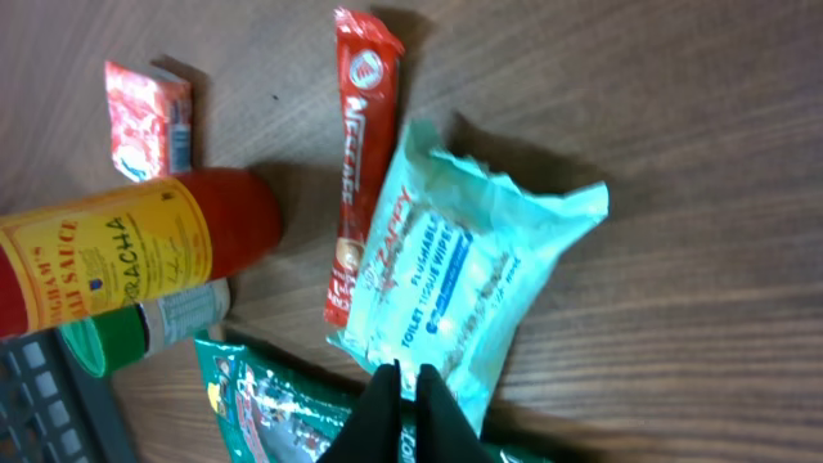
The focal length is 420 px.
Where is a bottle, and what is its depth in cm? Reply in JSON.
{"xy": [107, 251], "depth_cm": 16.8}
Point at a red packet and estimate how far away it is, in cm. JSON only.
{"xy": [149, 102], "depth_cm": 24.6}
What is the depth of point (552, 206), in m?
0.13
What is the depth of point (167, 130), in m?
0.25
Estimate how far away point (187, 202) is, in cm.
19.6
